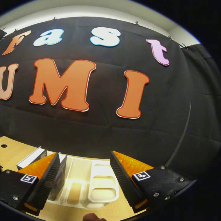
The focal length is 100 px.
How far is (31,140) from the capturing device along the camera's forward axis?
19.52 inches

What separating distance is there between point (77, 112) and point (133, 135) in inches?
14.83

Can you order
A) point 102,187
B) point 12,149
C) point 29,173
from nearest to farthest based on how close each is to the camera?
point 29,173, point 102,187, point 12,149

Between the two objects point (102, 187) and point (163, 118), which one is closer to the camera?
point (102, 187)

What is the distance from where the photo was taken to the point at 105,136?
568mm

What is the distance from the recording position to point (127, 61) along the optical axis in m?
0.485

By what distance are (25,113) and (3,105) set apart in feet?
0.773

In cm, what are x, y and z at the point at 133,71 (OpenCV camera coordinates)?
(14.0, -23.7, 49.8)

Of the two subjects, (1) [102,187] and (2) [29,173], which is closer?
(2) [29,173]

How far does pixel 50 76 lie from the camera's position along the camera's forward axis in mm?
421

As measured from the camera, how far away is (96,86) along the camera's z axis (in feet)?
1.577

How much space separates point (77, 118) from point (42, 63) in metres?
0.419

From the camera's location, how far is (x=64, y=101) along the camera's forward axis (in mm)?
468

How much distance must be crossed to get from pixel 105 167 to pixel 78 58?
596 mm

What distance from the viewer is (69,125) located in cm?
51.1

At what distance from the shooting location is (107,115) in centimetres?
53.1

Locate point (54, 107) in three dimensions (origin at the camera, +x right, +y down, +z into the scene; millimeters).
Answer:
(-299, -18, 469)

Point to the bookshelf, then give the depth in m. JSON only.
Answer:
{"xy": [96, 184], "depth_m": 0.229}
